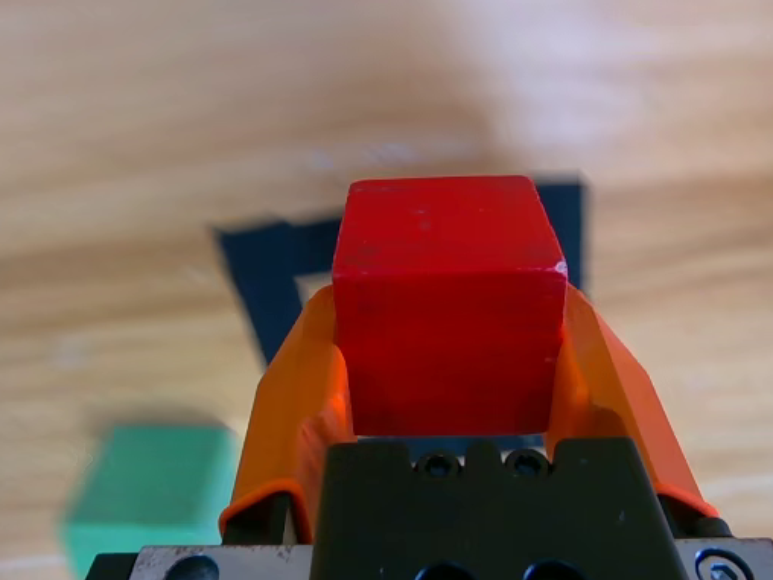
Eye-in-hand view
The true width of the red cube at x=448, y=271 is 3.9 centimetres.
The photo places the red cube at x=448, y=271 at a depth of 10.0 centimetres.
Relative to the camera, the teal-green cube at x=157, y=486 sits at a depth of 18.0 centimetres.
